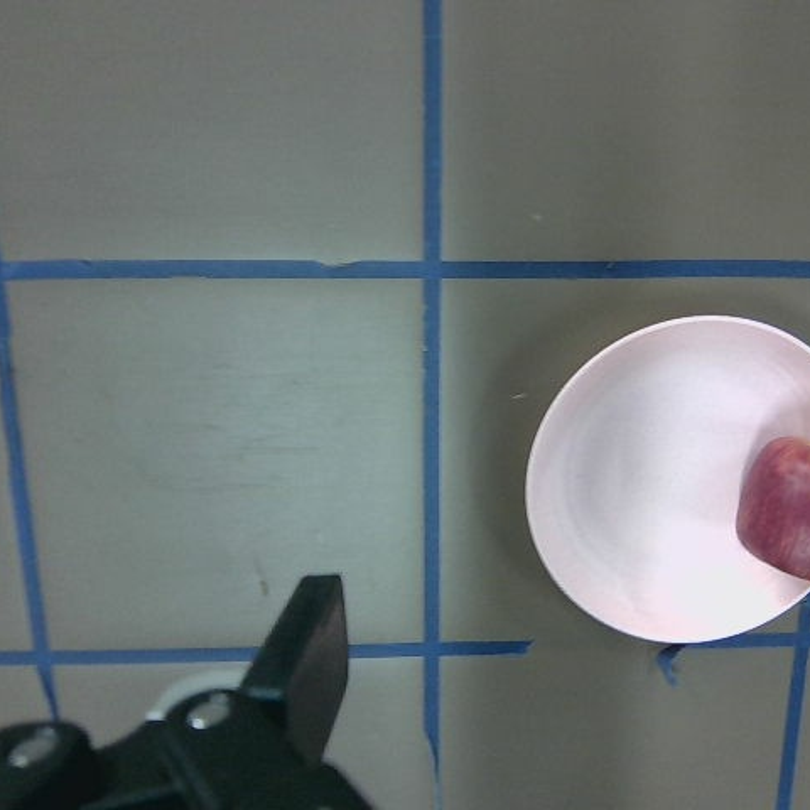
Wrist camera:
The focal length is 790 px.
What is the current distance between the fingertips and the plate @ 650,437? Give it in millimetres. ~320 mm
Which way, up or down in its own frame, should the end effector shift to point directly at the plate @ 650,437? down
